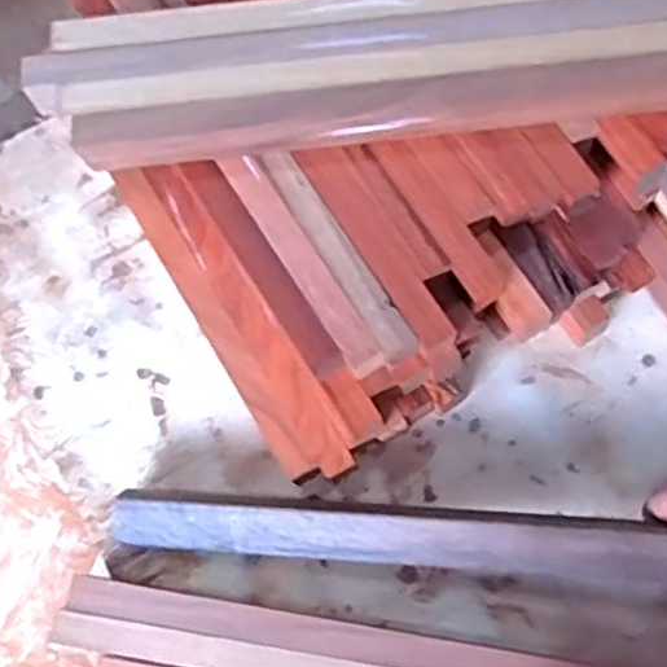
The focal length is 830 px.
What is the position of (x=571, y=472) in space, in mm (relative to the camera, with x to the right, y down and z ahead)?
(154, 89, 514)

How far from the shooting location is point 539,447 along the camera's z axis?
0.52m

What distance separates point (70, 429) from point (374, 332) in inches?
9.16

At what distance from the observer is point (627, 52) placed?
46.4 cm

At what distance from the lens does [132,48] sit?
0.50 m

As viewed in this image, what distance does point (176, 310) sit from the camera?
585 millimetres

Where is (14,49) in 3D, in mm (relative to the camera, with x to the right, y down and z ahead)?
(-557, -498, 1586)

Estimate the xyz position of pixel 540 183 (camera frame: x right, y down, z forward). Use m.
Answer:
(0.122, -0.087, 0.480)

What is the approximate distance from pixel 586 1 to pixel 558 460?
0.898 feet

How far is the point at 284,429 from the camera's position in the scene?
0.52 metres

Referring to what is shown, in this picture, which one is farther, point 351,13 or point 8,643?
point 8,643

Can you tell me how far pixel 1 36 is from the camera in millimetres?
1598

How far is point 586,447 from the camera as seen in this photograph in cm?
51.8

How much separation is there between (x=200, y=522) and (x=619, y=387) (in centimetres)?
28.0

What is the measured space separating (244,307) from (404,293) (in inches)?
4.92

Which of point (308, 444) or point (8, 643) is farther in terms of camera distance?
point (8, 643)

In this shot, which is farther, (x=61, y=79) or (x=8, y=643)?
(x=8, y=643)

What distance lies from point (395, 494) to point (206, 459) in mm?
127

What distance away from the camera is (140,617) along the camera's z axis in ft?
1.62

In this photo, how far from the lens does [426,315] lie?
18.34 inches

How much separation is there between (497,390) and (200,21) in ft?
0.94
